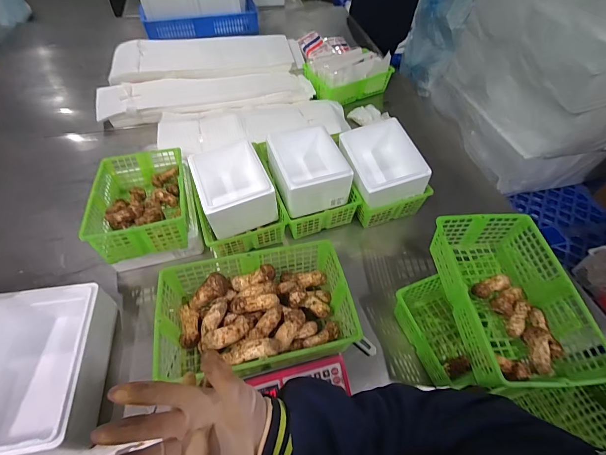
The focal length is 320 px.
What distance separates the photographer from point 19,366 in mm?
665

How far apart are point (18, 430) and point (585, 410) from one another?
1.23 meters

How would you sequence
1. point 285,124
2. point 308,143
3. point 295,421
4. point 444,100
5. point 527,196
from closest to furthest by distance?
point 295,421
point 308,143
point 285,124
point 527,196
point 444,100

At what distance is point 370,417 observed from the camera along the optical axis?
1.139 ft

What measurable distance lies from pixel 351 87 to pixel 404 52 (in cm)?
151.6

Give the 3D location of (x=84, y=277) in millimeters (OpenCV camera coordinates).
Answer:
(-546, 124, 793)

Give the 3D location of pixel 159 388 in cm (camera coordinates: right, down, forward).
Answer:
(-13.7, 15.4, 30.3)

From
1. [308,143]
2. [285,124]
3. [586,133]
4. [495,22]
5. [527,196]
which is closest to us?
[308,143]

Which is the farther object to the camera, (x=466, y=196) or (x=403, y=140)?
(x=466, y=196)

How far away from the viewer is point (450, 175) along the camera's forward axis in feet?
3.95

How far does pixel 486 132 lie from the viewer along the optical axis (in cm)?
175.4

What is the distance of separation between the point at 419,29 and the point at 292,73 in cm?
134.9

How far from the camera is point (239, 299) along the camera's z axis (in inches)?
23.40

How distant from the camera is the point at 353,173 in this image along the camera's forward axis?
82.5 cm

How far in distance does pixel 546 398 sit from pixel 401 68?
7.909ft

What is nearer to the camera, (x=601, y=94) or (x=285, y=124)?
(x=285, y=124)

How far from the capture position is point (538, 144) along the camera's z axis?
1.54 metres

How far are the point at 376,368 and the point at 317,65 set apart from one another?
1.12m

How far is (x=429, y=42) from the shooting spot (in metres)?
2.07

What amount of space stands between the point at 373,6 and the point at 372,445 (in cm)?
214.5

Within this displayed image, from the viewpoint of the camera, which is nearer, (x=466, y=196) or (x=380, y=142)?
(x=380, y=142)

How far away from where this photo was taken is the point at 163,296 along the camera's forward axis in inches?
23.22

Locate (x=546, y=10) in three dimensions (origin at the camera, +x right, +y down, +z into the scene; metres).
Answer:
(0.963, -0.856, 1.248)
